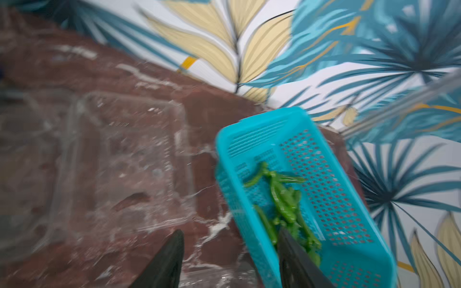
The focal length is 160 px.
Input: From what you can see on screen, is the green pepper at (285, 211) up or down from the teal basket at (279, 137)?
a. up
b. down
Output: b
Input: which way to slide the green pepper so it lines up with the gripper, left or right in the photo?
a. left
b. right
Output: a
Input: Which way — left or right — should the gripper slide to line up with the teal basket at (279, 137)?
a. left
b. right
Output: b
